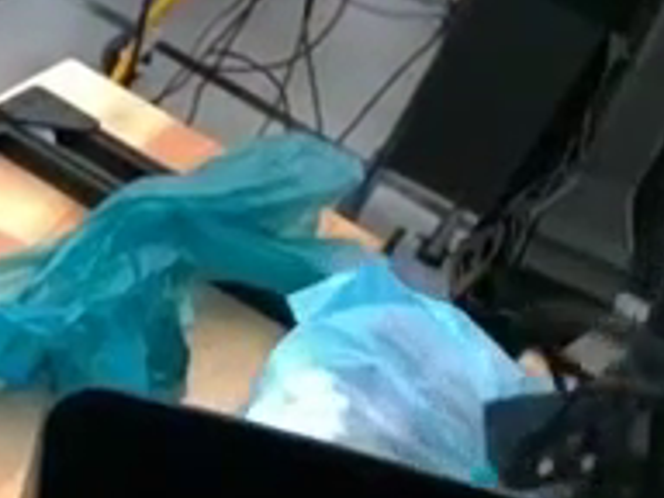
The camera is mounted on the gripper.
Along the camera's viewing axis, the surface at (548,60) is 2.27 m out.
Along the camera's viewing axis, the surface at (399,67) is 3.10 m out.
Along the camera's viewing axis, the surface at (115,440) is 0.31 m out.
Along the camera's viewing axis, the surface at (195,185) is 0.74 m out.
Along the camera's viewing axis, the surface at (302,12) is 3.19 m out.
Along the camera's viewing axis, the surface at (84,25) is 2.91 m out.
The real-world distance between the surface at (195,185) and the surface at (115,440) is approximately 0.44 m.
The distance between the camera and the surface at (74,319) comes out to 0.58 m.
